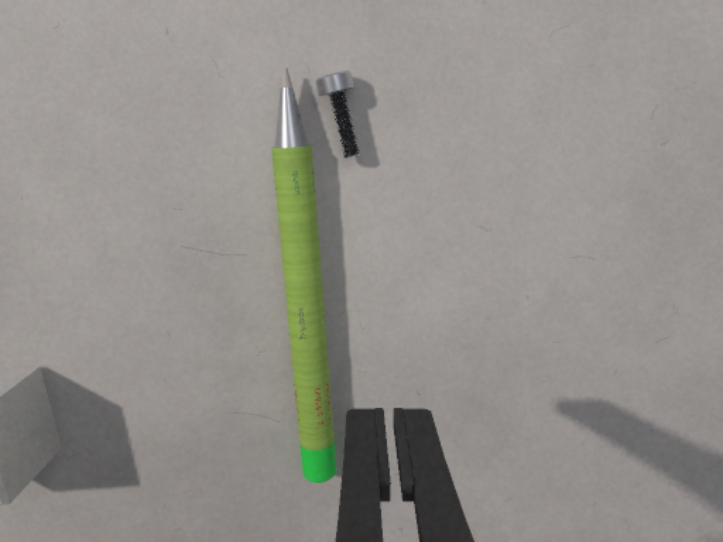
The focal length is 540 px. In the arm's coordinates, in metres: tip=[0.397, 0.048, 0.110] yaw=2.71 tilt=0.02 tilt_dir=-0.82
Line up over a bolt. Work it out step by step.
Bolt: at (339, 105)
Where the gripper would land: (379, 299)
Error right in the picture ≈ -0.013 m
Error up in the picture ≈ 0.067 m
Picture right, in the arm's axes = (cos(yaw), sin(yaw)) = (cos(2.71), sin(2.71)) = (-0.908, 0.418)
Picture up, in the arm's axes = (-sin(yaw), cos(yaw)) = (-0.418, -0.908)
Move = error right × picture right + error up × picture up = -0.013 × (-0.908, 0.418) + 0.067 × (-0.418, -0.908) = (-0.016, -0.066) m
Target = tip + move = (0.397, 0.048) + (-0.016, -0.066) = (0.381, -0.018) m
Length of the move = √((-0.016)² + (-0.066)²) = 0.068 m
Lined up before moving (within 0.02 m)? 0.068 ≥ 0.02, so no
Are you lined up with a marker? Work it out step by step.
Marker: at (304, 287)
Where the gripper would land: (379, 299)
Error right in the picture ≈ -0.025 m
Error up in the picture ≈ 0.008 m
Picture right, in the arm's axes = (cos(yaw), sin(yaw)) = (cos(2.71), sin(2.71)) = (-0.908, 0.418)
Picture up, in the arm's axes = (-sin(yaw), cos(yaw)) = (-0.418, -0.908)
Move = error right × picture right + error up × picture up = -0.025 × (-0.908, 0.418) + 0.008 × (-0.418, -0.908) = (0.019, -0.018) m
Target = tip + move = (0.397, 0.048) + (0.019, -0.018) = (0.416, 0.030) m
Length of the move = √(0.019² + (-0.018)²) = 0.026 m
Lined up (within 0.02 m)? 0.026 ≥ 0.02, so no
